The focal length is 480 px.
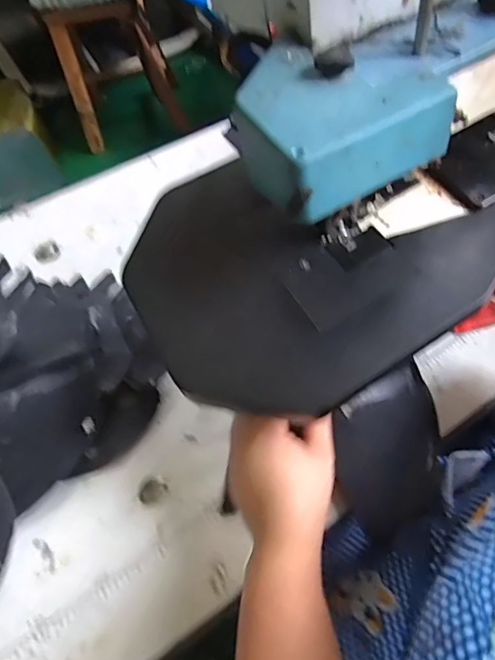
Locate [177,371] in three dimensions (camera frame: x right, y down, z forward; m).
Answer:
(-0.041, 0.024, 0.328)

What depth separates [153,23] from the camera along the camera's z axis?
2125 mm

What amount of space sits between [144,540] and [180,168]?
0.463 metres

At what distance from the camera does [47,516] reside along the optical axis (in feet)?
1.585

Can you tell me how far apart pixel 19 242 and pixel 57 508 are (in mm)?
340

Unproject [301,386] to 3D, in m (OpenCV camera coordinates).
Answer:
(0.038, 0.035, 0.313)

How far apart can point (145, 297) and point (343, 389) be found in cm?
15.2

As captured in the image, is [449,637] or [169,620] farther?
[169,620]

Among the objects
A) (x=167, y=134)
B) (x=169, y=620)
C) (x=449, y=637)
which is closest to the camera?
(x=449, y=637)

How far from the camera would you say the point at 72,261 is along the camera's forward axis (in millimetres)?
626

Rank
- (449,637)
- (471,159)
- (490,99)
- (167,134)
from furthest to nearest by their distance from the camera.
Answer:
(167,134), (471,159), (490,99), (449,637)

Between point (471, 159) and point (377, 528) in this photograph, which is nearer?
point (471, 159)

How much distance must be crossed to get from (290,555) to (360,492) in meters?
0.127

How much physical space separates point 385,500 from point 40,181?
5.764 feet

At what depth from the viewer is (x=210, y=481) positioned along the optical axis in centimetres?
47.2

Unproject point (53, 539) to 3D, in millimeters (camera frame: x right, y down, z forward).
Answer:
(-158, 176, 477)

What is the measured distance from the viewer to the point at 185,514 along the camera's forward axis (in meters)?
0.465

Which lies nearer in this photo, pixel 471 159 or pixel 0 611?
pixel 471 159

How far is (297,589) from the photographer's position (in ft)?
1.069

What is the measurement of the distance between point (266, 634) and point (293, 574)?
0.113 feet

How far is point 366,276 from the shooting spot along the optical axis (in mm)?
334

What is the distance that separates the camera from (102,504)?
19.03 inches

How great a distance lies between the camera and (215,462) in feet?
1.565
